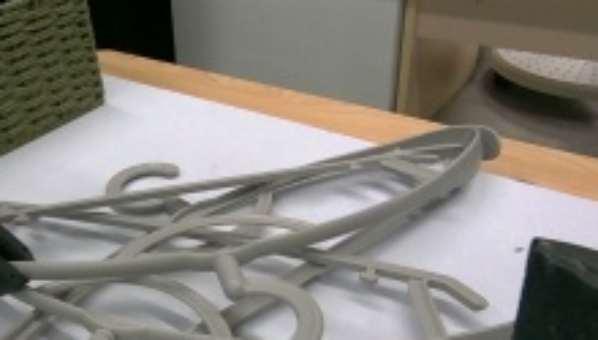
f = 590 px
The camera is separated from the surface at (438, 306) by 0.334m.
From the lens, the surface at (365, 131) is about 0.545m away.
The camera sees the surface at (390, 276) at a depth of 0.344m.
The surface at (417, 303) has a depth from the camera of 0.323m.
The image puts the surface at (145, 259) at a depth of 0.319m.
